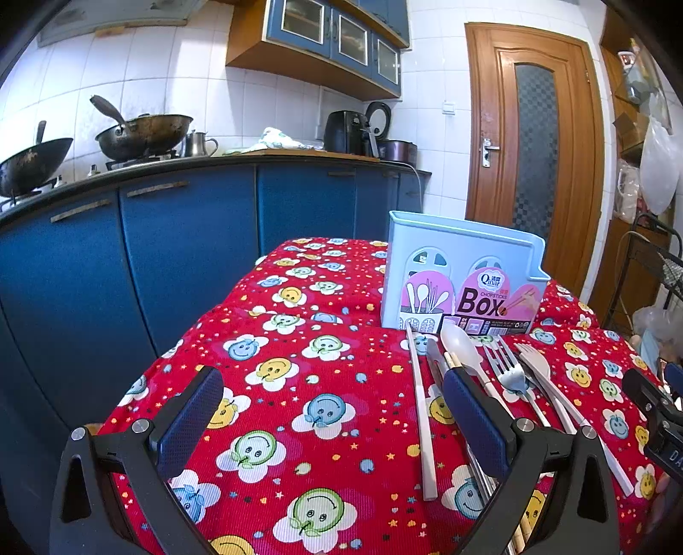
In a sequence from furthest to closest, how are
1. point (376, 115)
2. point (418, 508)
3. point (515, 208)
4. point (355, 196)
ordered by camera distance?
point (376, 115) > point (515, 208) > point (355, 196) > point (418, 508)

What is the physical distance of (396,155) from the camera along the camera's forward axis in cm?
136.0

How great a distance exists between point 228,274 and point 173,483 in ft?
2.130

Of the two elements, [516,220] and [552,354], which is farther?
[516,220]

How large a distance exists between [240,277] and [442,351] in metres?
0.637

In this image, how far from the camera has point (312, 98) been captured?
4.030 ft

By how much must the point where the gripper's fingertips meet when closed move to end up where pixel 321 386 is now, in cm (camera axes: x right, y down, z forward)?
(-1.0, 3.4, 5.5)

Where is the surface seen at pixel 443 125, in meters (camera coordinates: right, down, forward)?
(0.673, -1.043, 1.303)

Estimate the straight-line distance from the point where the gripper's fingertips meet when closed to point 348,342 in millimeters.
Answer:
108

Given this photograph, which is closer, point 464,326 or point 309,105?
point 464,326

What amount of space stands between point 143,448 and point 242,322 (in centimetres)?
21.1

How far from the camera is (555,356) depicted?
19.6 cm

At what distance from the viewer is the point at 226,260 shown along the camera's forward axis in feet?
2.218

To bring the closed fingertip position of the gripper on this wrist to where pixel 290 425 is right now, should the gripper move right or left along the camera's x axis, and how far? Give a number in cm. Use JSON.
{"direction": "left", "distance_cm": 2.9}

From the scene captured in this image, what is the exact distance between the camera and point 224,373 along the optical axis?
0.630 feet

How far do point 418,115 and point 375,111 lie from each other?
28.7 cm

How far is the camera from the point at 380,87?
120.8cm

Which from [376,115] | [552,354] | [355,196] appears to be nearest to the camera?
[552,354]

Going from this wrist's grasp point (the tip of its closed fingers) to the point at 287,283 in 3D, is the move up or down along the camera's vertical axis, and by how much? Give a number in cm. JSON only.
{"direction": "up", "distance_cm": 4.7}

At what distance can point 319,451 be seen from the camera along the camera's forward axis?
0.137 meters

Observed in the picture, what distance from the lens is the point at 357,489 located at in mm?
113

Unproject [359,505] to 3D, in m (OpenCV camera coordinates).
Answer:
(0.012, 0.110, 0.104)

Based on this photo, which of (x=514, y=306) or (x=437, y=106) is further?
(x=437, y=106)

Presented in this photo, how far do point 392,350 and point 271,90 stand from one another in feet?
4.594

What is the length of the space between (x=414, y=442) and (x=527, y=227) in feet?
5.151

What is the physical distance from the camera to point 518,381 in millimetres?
171

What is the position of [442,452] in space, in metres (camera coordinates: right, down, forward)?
(0.065, 0.098, 0.131)
